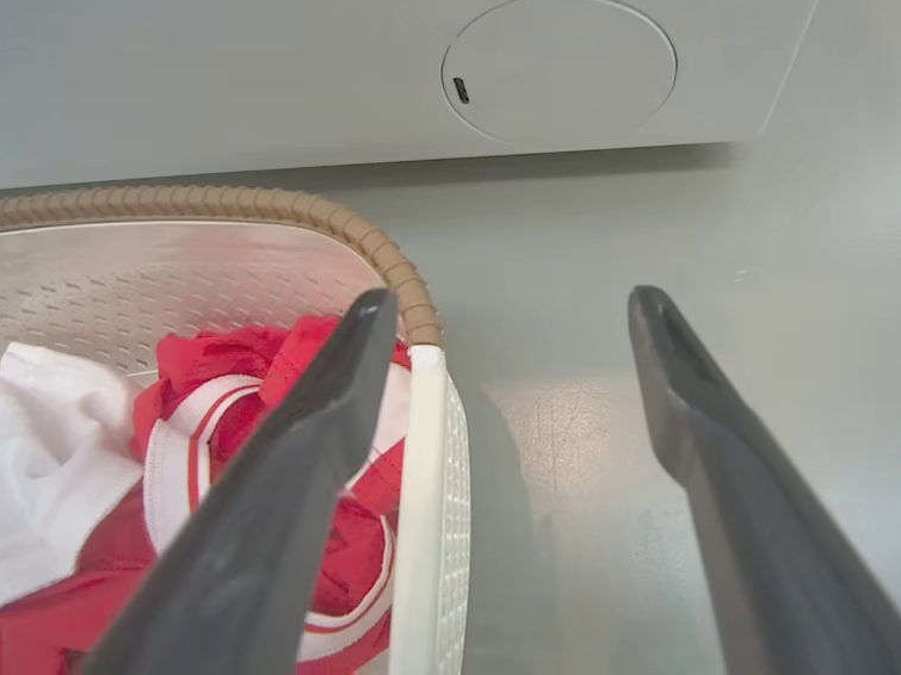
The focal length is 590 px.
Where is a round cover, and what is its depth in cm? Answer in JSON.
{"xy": [560, 67], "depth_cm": 27.2}
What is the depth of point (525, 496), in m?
0.305
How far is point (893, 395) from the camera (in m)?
0.303
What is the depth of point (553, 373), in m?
0.330
